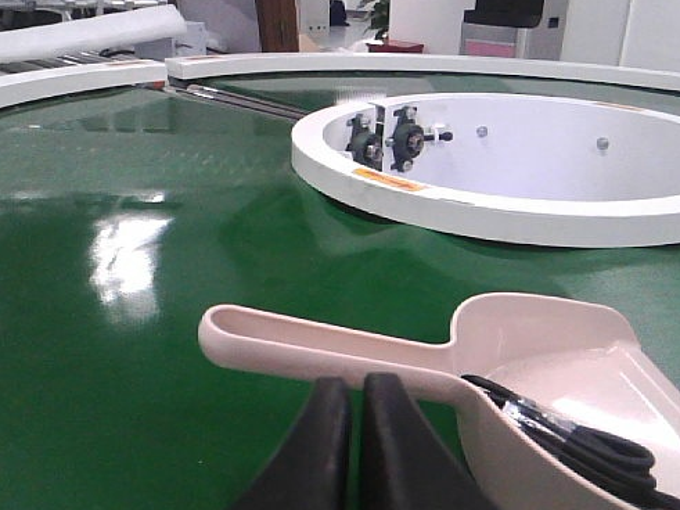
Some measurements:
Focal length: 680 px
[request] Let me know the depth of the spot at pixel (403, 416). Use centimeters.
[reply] 11 cm
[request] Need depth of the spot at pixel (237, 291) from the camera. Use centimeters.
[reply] 54 cm
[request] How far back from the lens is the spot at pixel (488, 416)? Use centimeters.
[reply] 30 cm
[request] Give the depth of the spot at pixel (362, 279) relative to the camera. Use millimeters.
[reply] 564 mm
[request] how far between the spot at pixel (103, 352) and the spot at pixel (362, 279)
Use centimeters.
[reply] 21 cm
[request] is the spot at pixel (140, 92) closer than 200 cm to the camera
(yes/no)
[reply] yes
